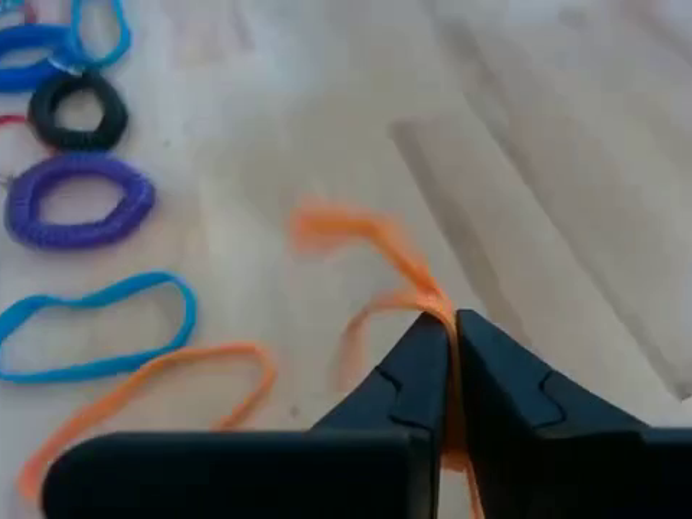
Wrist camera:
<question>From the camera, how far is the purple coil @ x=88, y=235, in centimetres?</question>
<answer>18.5</answer>
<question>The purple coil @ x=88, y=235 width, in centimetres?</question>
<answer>5.9</answer>
